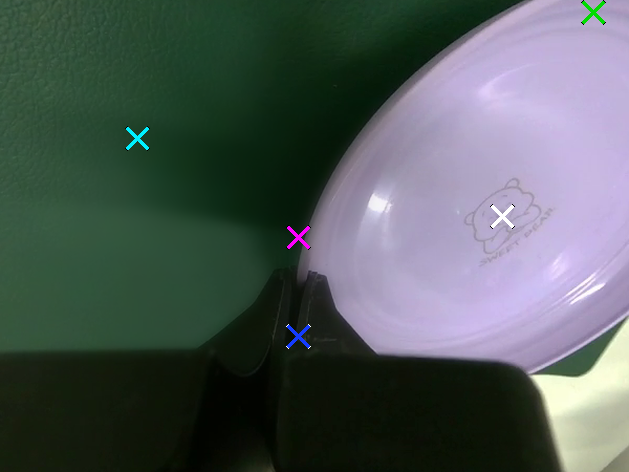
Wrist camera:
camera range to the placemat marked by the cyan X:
12 cm.
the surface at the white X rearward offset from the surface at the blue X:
9 cm.
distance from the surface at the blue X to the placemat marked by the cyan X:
8 cm.
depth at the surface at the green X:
12 cm.
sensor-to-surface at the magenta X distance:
17 cm.
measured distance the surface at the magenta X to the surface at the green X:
12 cm.
